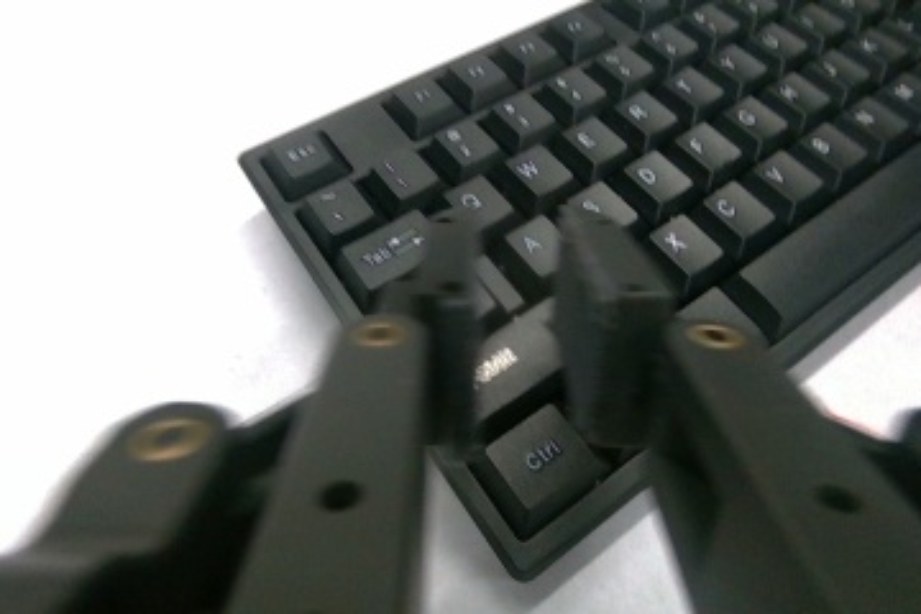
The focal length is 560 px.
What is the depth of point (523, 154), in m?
0.144
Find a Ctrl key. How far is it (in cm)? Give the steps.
Location: (535, 466)
Endpoints: (508, 434), (564, 506)
Apparent size = sqrt((564 - 508)^2 + (506 - 434)^2) = 91 px
Actual size ≈ 1.7 cm
Depth = focal length * actual size / apparent size = 560 * 1.7 / 91 = 10.5 cm
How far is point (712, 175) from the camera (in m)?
0.142
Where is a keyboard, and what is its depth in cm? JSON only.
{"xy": [784, 134], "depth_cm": 15.1}
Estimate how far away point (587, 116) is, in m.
0.156
